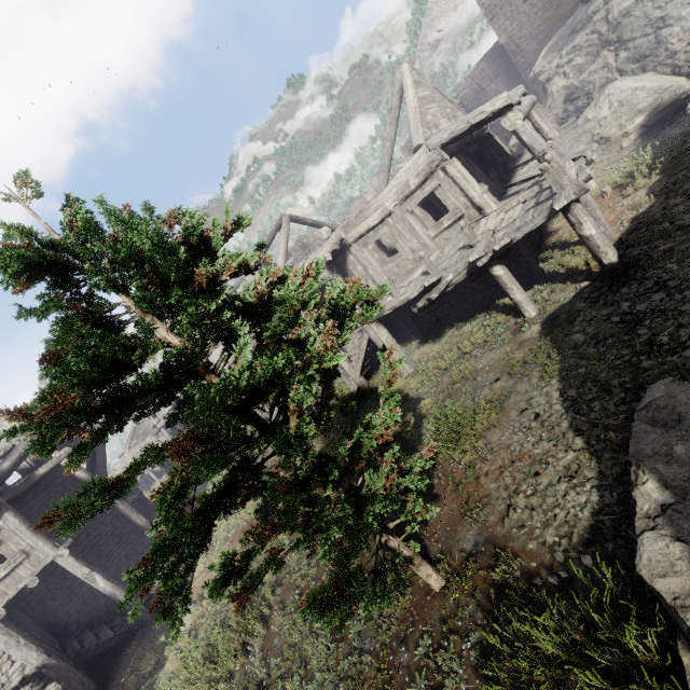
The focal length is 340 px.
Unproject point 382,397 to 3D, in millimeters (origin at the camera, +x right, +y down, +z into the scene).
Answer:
(542, 763, 5031)

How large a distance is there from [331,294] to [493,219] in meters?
7.89

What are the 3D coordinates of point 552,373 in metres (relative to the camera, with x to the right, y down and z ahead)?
(4.50, 0.62, 7.47)

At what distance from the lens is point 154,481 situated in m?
43.4

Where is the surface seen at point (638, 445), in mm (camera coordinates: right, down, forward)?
(3852, 1322, 4523)

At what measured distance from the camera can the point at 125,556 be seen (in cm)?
1714

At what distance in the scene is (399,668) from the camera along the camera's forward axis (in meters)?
5.25

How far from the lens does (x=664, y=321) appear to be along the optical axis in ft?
21.3

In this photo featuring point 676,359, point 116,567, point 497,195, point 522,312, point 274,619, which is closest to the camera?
point 676,359

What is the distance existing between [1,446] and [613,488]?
20.3 metres

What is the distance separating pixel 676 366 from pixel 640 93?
46.8 feet

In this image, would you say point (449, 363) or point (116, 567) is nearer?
point (449, 363)

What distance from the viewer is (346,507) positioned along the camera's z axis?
403 centimetres

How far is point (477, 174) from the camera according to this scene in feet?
41.4

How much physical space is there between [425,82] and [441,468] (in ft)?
49.0

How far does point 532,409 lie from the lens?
7.28 meters

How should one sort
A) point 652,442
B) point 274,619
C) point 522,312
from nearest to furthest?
point 652,442 < point 274,619 < point 522,312

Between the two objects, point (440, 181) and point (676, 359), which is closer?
point (676, 359)

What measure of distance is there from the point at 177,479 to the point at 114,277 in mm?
2311

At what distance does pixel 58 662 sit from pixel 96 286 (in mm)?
14796

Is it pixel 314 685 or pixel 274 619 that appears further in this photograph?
pixel 274 619

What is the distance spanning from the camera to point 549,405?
23.0 feet

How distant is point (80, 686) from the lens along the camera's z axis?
11289mm
